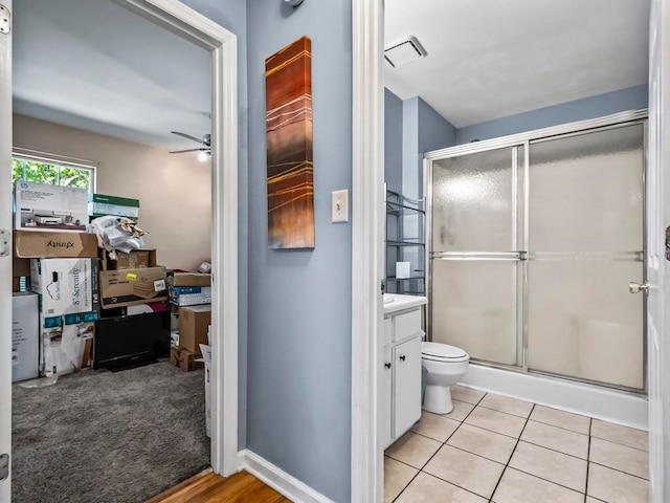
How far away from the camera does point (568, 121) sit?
3033 millimetres

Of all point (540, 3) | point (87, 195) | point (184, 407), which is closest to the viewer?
point (540, 3)

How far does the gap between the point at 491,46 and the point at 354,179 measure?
1805 mm

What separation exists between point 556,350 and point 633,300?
0.61 m

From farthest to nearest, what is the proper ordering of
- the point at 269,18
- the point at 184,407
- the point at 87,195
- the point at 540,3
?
1. the point at 87,195
2. the point at 184,407
3. the point at 540,3
4. the point at 269,18

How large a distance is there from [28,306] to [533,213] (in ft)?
14.3

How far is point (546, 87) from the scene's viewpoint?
9.14 ft

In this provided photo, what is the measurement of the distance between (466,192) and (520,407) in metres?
1.76

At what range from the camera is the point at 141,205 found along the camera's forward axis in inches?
162

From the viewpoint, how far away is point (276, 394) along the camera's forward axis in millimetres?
1535

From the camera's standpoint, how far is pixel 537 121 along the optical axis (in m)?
3.18

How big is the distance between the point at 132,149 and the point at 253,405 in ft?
12.3

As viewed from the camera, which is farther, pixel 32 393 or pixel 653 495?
pixel 32 393

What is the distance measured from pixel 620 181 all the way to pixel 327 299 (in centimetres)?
236

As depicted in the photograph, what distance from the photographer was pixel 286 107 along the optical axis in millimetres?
1470

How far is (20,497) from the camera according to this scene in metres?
1.48

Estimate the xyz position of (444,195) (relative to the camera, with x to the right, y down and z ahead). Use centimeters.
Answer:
(100, -51, 306)

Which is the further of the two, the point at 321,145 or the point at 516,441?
the point at 516,441

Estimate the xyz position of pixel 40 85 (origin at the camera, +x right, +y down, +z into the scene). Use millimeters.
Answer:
(-2483, -1398, 2812)

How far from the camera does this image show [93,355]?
125 inches

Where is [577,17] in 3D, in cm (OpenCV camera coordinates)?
(145, -140, 200)

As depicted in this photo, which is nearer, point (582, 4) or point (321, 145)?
point (321, 145)

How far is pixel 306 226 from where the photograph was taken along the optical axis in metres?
1.40
